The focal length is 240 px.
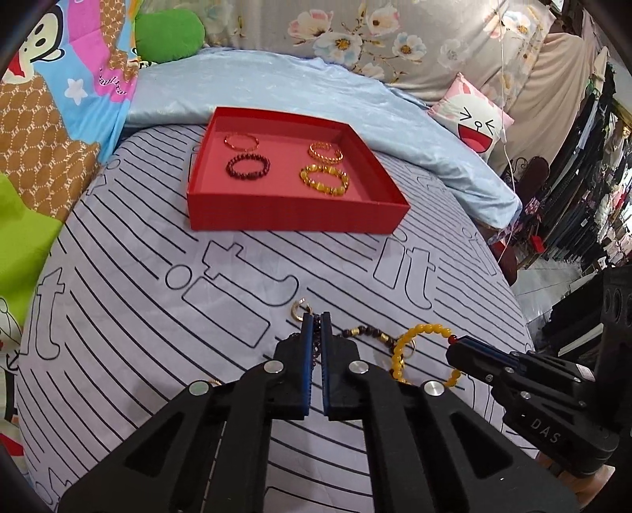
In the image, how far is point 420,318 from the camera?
238 mm

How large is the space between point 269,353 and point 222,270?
0.085 meters

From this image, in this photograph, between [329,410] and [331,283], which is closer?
[329,410]

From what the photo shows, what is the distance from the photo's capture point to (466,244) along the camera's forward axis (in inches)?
14.00

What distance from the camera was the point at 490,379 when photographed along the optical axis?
0.107 m

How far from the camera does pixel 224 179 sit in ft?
0.922

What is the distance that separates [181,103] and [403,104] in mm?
927

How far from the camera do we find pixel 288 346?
0.311ft

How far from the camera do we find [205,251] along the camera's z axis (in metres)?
0.215

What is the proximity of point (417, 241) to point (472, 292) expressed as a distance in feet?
0.358

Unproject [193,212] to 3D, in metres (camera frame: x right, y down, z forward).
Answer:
(-0.114, -0.041, 0.203)

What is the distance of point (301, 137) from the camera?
0.403 meters

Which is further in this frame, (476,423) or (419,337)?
(419,337)

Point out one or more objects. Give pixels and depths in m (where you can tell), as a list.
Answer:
- cartoon pillow [474, 118]: 0.822 m
- light blue blanket [276, 91]: 0.469 m
- red tray [292, 215]: 0.237 m
- striped grey sheet [118, 315]: 0.149 m
- green cushion [168, 33]

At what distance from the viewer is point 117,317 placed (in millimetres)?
147

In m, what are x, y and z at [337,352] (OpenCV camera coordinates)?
(0.008, 0.038, 0.091)

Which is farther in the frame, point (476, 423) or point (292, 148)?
point (292, 148)

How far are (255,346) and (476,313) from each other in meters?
0.275
